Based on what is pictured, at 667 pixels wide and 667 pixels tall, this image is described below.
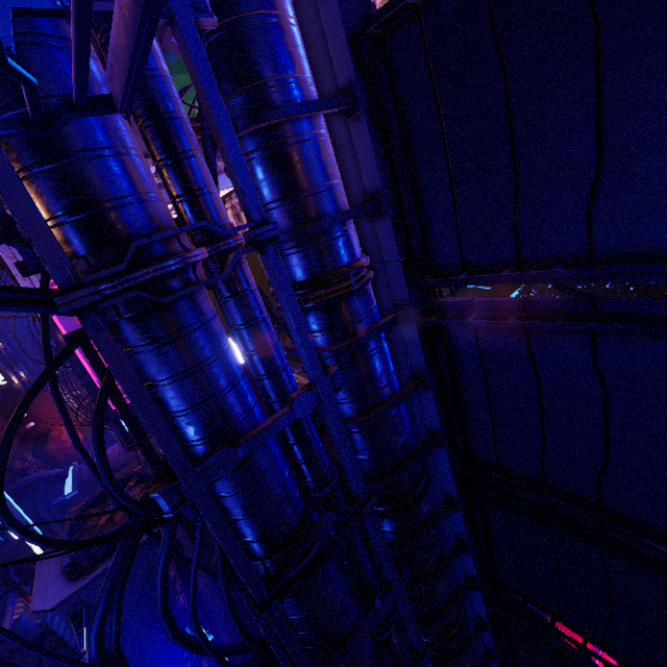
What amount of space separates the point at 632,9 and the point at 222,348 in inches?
218

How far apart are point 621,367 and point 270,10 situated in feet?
21.6

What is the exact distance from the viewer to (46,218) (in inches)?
138

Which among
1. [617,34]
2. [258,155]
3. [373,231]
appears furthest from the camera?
[373,231]

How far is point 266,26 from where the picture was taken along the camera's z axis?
169 inches

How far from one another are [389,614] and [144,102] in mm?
11700

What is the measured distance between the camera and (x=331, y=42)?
4.85 meters

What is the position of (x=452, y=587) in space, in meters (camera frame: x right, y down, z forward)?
(3.18, 6.75, 8.88)

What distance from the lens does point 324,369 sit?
214 inches

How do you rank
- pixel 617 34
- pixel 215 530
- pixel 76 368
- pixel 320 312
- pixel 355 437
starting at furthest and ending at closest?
pixel 76 368 > pixel 355 437 > pixel 320 312 > pixel 215 530 > pixel 617 34

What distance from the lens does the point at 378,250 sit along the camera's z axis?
20.2 feet

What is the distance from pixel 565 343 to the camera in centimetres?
491

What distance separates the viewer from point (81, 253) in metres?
3.61

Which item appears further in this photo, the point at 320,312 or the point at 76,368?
the point at 76,368

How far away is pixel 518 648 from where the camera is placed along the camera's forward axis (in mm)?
9852

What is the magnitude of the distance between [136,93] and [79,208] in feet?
8.86

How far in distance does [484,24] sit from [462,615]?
12623mm

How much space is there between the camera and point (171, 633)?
543 cm

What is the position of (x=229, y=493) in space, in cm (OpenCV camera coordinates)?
(-151, 233, 485)

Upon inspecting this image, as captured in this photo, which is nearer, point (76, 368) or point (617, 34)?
point (617, 34)

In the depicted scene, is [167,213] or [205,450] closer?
[167,213]

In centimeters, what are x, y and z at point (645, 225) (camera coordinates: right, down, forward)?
(344, -119, 368)

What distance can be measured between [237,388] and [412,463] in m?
4.12
